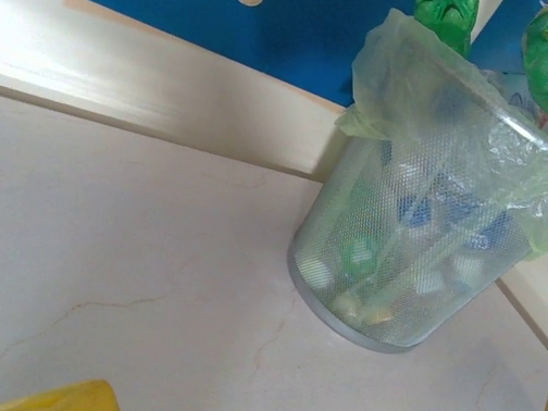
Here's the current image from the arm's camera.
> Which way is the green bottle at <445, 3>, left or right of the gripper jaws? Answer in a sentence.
I'm going with right.
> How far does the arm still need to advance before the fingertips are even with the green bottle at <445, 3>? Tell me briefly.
Something like 36.5 centimeters.
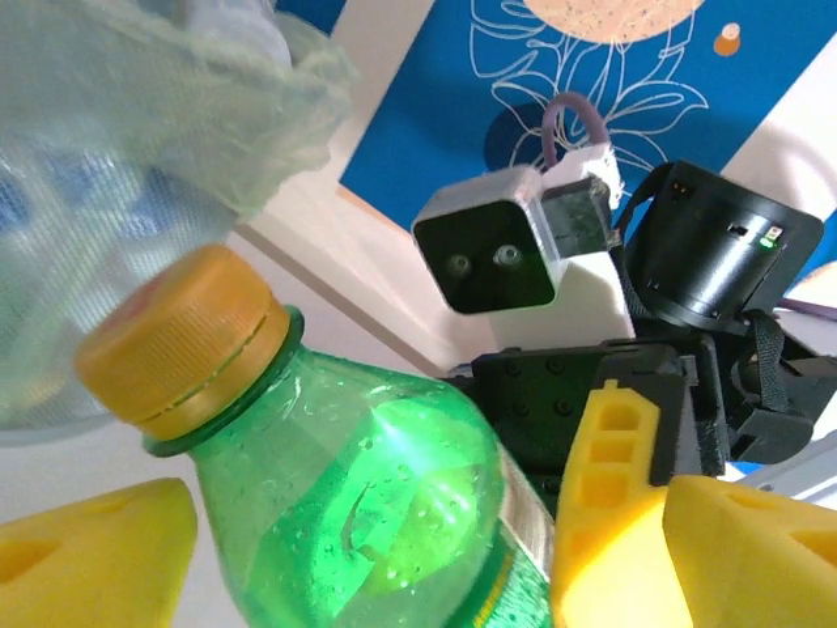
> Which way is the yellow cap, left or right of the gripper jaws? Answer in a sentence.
I'm going with left.
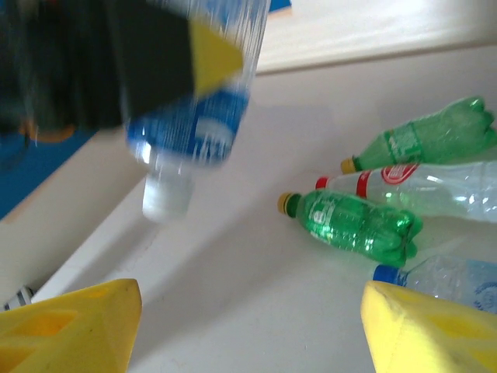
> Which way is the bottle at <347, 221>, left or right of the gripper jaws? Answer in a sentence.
I'm going with right.
